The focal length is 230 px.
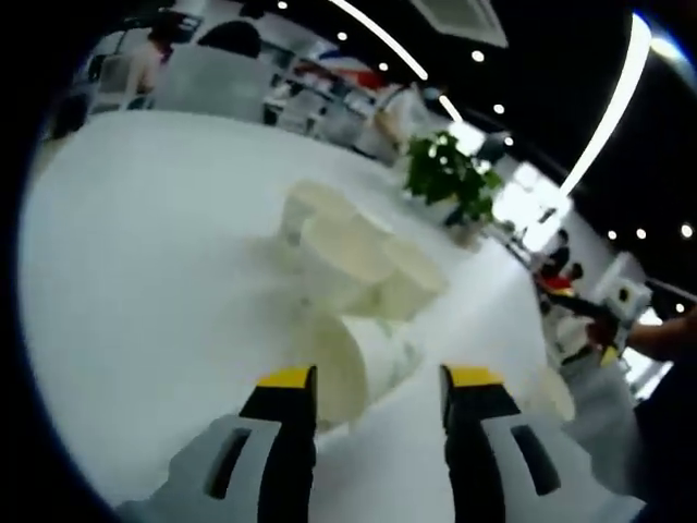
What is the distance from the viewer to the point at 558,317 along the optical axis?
373.5cm

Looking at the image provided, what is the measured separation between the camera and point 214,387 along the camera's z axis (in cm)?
11.1

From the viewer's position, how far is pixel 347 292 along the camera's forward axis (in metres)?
0.152

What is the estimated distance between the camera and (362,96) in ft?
15.113

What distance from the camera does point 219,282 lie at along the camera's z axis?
0.174 meters

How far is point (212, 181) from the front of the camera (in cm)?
27.6

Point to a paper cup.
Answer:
[349,365]

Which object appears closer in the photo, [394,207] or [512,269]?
[394,207]

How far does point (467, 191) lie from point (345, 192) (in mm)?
390

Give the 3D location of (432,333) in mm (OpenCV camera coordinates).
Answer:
(80, 86, 289)

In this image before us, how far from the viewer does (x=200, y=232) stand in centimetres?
19.9

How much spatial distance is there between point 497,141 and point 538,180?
3775mm

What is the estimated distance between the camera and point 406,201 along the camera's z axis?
83.8cm

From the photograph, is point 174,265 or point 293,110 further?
point 293,110

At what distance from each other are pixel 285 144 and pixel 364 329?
2.338 ft

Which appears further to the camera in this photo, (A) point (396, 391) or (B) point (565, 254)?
(B) point (565, 254)

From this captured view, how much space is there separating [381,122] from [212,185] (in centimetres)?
127.0

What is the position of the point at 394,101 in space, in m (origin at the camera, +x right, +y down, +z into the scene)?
(0.144, -1.042, 1.183)

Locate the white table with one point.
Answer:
(142, 294)
